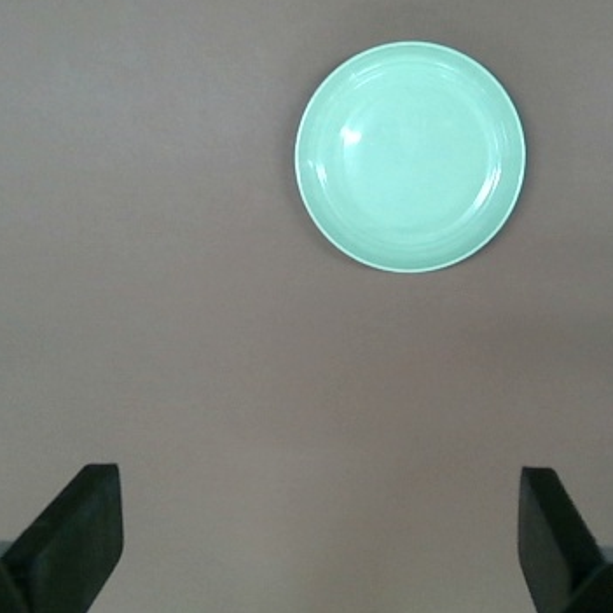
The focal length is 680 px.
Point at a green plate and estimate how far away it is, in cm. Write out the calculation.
Position in the image: (409, 147)
Opposite edges: (410, 42), (410, 271)
Apparent size = 271 - 42 = 229 px
True size ≈ 19.8 cm
Distance from the camera = focal length · true size / apparent size = 680 · 19.8 / 229 = 58.8 cm
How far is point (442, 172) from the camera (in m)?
0.608
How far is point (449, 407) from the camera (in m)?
0.644
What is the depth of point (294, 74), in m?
0.608
